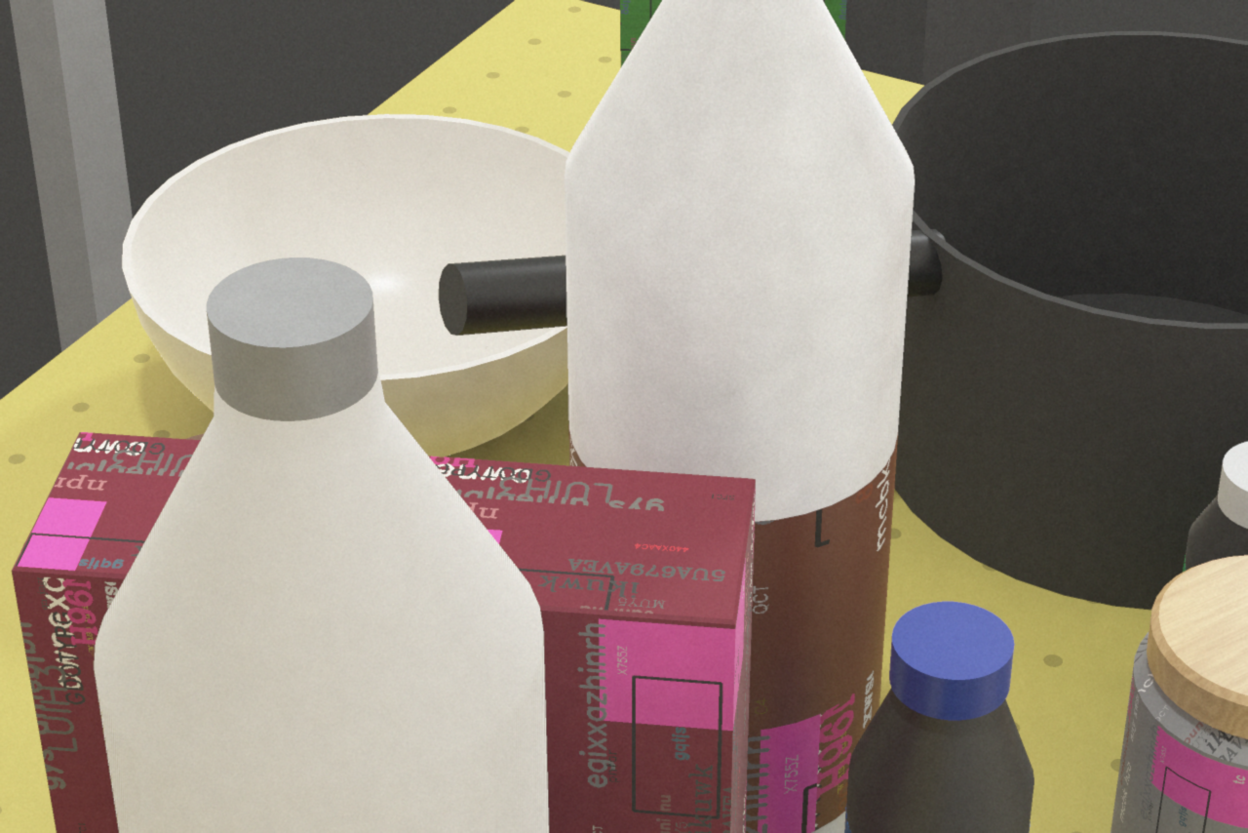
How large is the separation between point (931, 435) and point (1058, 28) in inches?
88.99

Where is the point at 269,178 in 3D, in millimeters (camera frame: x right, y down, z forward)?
(-135, -91, 1032)

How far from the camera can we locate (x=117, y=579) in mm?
611

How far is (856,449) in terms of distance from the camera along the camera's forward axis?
691mm

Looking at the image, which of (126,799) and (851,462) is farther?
(851,462)

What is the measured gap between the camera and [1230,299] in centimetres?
104.3

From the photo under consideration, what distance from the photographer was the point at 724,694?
0.61 m

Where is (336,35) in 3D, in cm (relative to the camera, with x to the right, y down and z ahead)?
(-32.9, -43.6, 309.1)

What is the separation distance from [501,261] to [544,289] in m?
0.01

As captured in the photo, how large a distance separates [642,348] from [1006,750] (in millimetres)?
135

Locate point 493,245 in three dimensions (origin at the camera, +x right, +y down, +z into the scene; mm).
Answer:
(-50, -66, 1040)

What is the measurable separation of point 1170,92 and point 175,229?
373mm

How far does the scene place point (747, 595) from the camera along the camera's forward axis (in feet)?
2.09

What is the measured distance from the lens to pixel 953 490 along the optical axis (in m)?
0.92

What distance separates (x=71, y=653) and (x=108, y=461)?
1.91 inches

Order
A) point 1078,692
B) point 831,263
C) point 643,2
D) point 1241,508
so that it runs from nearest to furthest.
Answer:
point 831,263 → point 1241,508 → point 1078,692 → point 643,2

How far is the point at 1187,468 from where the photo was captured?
2.843ft

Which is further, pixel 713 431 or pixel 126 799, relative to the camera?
pixel 713 431

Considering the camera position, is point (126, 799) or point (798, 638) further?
point (798, 638)

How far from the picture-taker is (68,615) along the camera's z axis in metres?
0.62

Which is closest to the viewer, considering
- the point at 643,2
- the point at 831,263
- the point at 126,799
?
the point at 126,799

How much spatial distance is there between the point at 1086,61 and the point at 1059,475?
7.55 inches

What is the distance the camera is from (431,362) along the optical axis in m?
1.02
